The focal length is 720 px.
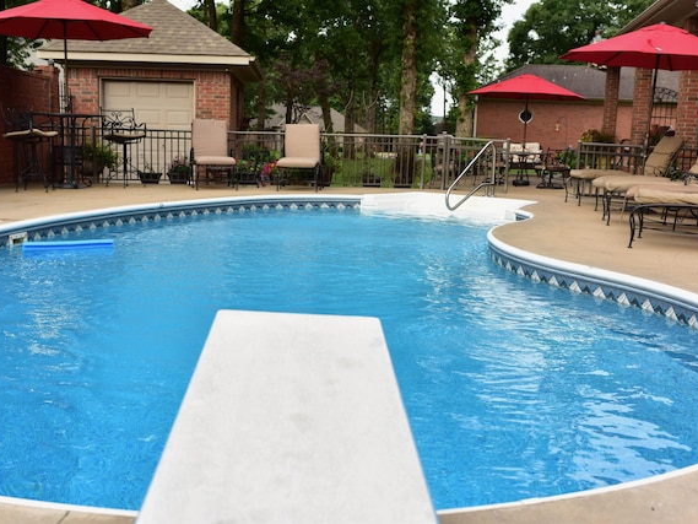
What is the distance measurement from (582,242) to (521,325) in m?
2.47

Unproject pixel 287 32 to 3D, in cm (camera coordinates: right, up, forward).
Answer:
(-258, 964, 3034)

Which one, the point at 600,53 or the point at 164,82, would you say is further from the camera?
the point at 164,82

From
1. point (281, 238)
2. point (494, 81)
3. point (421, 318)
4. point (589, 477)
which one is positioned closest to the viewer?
point (589, 477)

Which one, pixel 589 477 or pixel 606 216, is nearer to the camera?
pixel 589 477

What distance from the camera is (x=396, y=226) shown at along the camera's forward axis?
9.87 meters

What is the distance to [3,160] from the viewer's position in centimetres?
1181

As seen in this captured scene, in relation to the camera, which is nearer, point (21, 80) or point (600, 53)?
point (600, 53)

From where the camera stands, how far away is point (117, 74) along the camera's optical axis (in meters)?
14.0

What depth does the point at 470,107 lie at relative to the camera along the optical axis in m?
23.4

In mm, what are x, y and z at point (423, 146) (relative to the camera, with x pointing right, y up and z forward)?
(1375, 2120, 13310)

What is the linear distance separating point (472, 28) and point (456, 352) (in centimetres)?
1761

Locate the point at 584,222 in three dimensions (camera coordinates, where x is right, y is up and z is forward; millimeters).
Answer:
(2899, 483, 8941)

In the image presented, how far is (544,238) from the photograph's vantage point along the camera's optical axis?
24.2 feet

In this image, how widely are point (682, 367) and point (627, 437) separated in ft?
4.11

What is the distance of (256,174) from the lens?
1347 cm

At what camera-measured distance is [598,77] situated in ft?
109

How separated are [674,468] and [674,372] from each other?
136 centimetres

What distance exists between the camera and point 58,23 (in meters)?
11.4

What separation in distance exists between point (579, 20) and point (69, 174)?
38.2m

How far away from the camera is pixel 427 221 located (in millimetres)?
10518

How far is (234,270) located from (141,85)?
8.91m

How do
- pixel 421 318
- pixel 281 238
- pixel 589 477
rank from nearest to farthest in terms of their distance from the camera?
pixel 589 477, pixel 421 318, pixel 281 238
